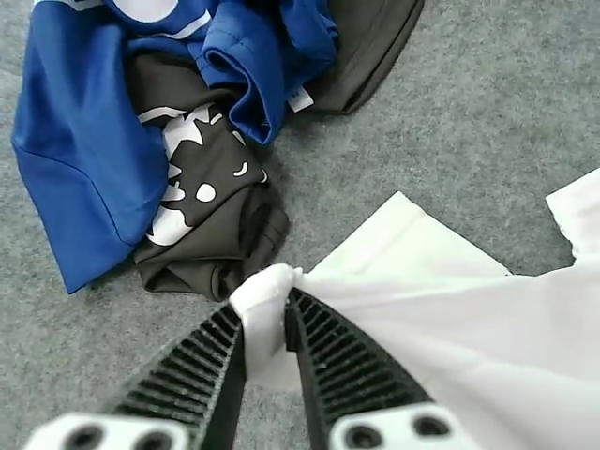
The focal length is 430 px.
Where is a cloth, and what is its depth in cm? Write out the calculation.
Position in the image: (219, 224)
Edges: (204, 83), (214, 299)
Size in the image = √((214 - 204)² + (299 - 83)²) = 216 px
Real size ≈ 12.2 cm
Distance from the camera = focal length · real size / size in the image = 430 · 12.2 / 216 = 24.3 cm
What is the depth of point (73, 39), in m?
0.219
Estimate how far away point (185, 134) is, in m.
0.242
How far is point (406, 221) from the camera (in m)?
0.230
